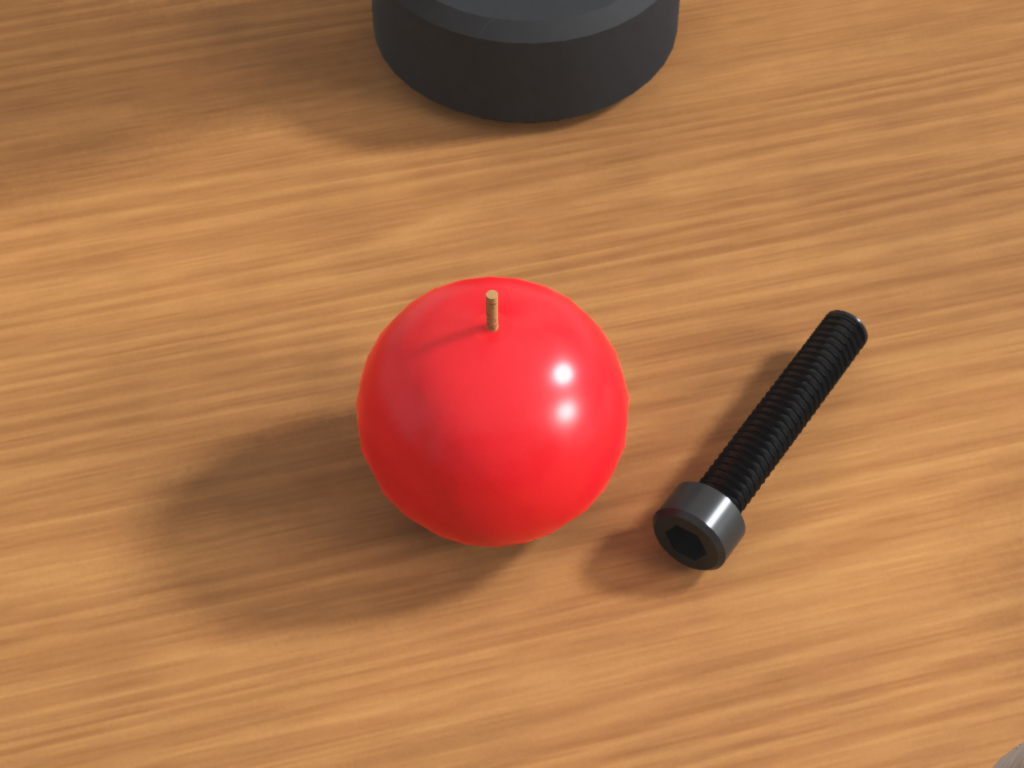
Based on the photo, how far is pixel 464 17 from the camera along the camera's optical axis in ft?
1.808

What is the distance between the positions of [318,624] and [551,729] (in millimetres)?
57

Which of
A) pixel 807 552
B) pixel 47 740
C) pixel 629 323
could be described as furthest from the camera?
pixel 629 323

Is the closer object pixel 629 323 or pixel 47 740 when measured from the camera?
pixel 47 740

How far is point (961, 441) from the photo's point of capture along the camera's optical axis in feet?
1.658

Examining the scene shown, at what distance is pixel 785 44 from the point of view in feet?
1.956

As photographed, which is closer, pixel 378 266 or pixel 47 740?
pixel 47 740

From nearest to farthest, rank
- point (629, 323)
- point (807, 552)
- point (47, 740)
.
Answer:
point (47, 740) → point (807, 552) → point (629, 323)

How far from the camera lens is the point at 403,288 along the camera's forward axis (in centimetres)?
53.6

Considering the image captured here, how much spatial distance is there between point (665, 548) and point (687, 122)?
0.143 metres

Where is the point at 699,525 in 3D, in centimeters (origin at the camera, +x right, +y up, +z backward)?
(4.1, -3.1, -46.8)

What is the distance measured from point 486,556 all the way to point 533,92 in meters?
0.139

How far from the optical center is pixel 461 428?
447mm

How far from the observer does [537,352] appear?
452 millimetres

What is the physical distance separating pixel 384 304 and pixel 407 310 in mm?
65

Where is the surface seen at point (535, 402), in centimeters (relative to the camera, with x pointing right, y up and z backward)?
(0.5, -0.4, -44.7)

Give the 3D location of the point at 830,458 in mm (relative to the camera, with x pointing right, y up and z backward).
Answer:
(74, -17, -502)

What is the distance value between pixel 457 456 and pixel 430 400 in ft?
0.042

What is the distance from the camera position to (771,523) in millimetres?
490

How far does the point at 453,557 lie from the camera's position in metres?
0.483

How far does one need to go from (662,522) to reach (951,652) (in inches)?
2.68

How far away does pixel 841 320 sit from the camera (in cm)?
51.0
